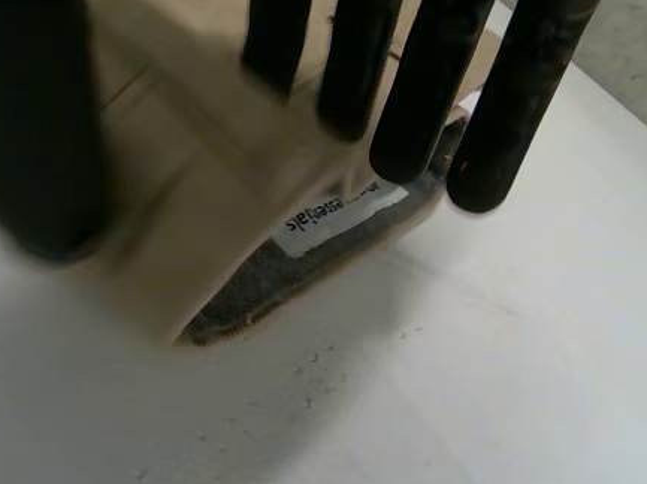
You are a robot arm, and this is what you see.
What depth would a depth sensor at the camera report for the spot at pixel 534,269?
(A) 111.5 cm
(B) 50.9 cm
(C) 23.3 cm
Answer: C
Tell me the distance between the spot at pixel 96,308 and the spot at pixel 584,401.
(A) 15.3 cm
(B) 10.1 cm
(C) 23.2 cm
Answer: A
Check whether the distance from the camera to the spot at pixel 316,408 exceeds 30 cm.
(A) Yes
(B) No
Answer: B
